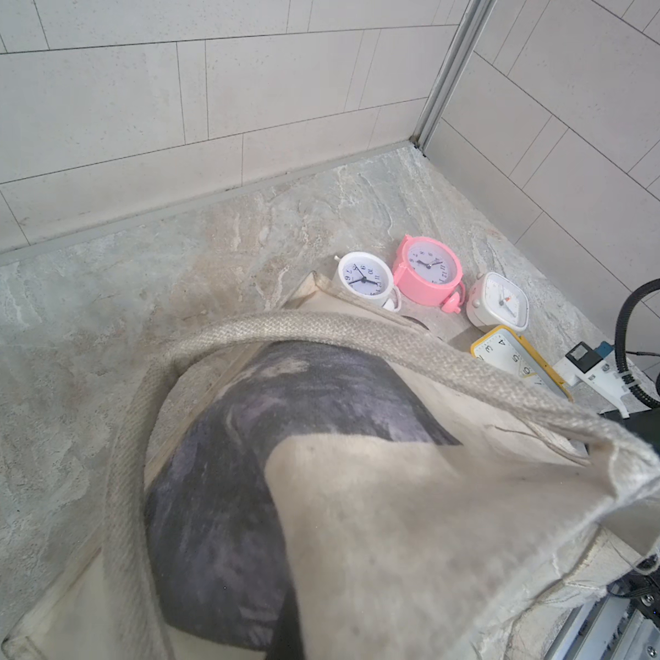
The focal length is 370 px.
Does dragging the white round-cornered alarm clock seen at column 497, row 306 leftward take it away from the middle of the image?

No

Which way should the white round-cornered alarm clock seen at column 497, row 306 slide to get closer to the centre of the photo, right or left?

Left

